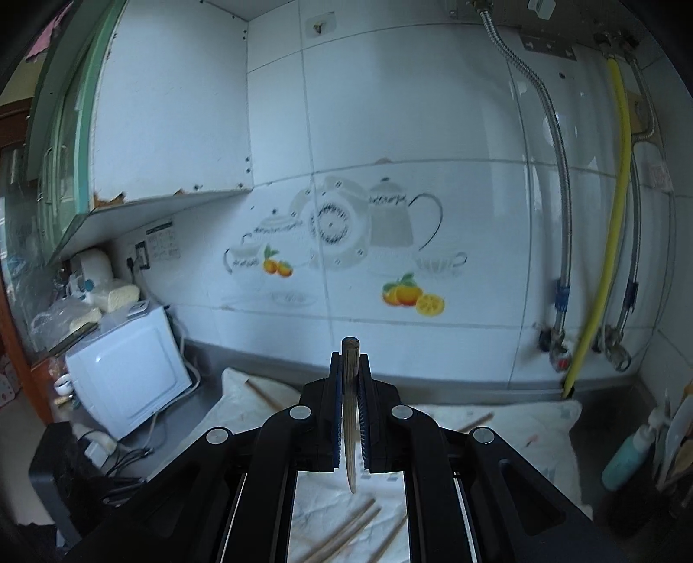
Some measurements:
Using depth, how far is the surface at (x=484, y=221) from the white appliance near (x=125, y=373)?
0.771 m.

I'd like the distance from the camera to the surface at (x=484, y=221).
0.328 m.

how far is the surface at (x=529, y=409) from the surface at (x=475, y=384) in real life
0.117 m.

depth of the surface at (x=286, y=351) relative to the surface at (x=342, y=277), how much more
0.106 m.

